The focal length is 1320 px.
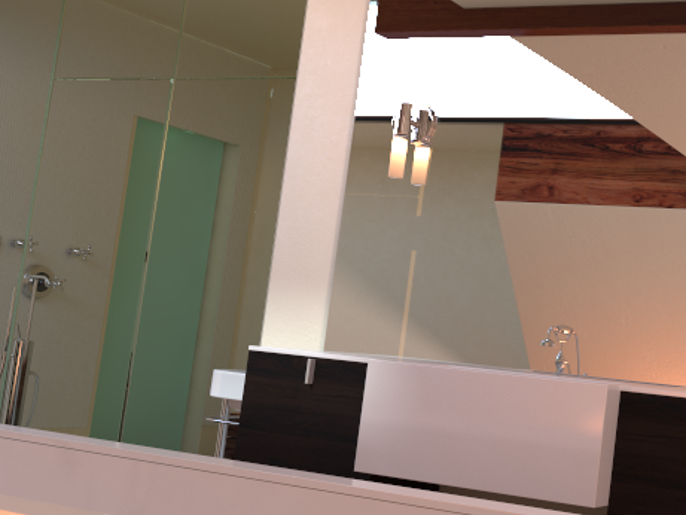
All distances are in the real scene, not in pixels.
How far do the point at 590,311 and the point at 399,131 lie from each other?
2.44 feet

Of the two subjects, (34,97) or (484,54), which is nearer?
(484,54)

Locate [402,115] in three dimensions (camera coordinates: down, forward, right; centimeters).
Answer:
(-39, 365, 16)

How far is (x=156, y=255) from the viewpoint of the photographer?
18.2 feet

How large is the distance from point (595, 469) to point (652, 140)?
94 cm

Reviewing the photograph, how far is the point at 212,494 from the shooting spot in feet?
7.82

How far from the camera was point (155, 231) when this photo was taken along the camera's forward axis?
557 cm

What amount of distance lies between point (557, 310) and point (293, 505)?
1.32 metres

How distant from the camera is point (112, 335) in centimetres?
563

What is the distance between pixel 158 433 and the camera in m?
5.44

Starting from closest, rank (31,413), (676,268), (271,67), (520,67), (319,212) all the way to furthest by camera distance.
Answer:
1. (676,268)
2. (520,67)
3. (319,212)
4. (271,67)
5. (31,413)

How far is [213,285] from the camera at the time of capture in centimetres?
537

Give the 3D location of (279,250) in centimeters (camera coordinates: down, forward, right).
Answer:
(-2, 393, -18)

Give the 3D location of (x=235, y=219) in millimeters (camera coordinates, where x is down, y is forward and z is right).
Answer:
(-152, 5356, -422)

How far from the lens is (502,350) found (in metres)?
3.48

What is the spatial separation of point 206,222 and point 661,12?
2537mm

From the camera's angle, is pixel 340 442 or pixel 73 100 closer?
pixel 340 442

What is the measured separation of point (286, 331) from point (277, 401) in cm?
50

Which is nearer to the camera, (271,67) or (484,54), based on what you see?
(484,54)

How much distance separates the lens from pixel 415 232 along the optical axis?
3666 millimetres

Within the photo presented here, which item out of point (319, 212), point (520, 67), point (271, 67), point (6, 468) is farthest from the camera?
point (271, 67)

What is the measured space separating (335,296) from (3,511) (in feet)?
7.08

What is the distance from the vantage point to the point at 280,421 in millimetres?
3395
